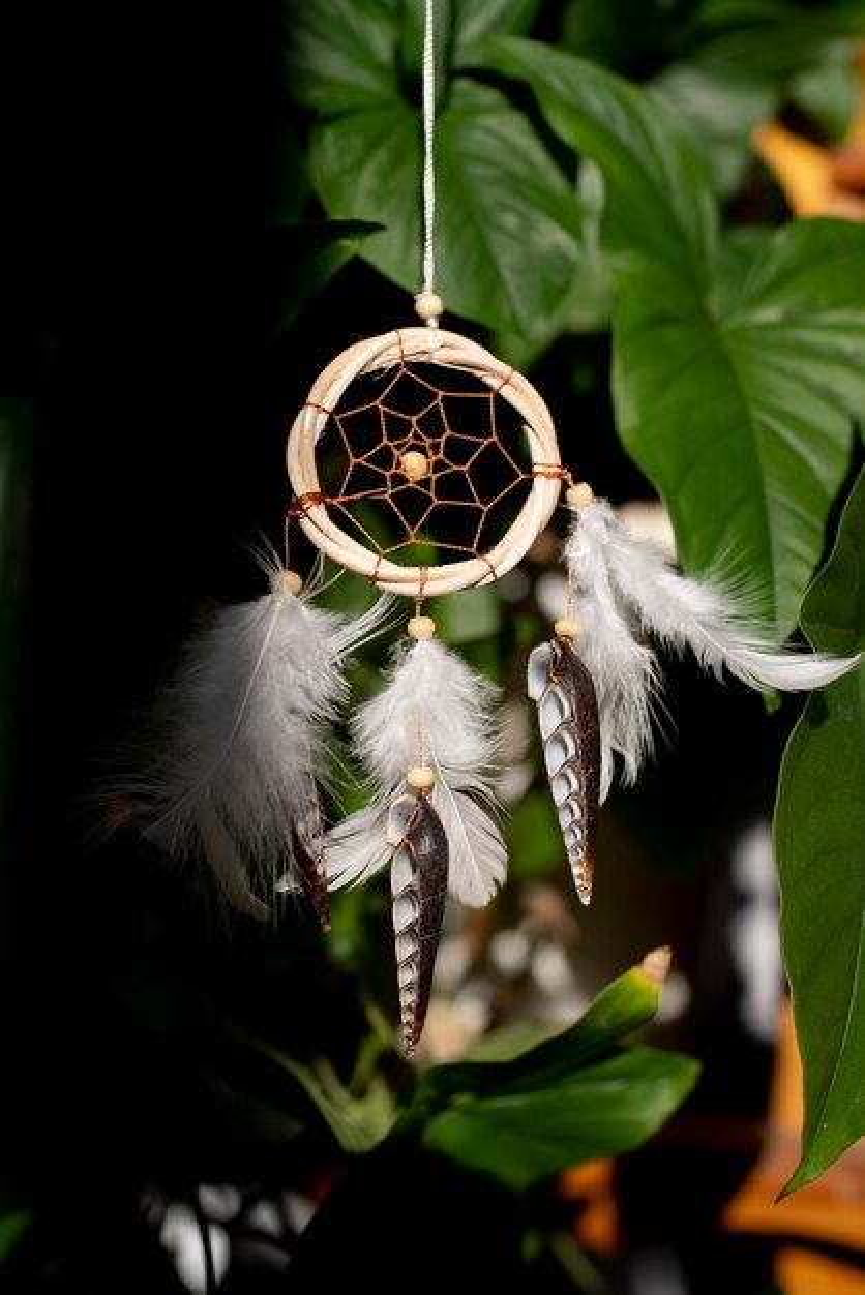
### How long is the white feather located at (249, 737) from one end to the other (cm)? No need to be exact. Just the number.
7

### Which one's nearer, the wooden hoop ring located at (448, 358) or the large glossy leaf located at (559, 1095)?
wooden hoop ring

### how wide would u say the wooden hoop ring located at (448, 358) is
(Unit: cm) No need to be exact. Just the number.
6

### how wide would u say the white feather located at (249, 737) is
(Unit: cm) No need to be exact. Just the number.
4

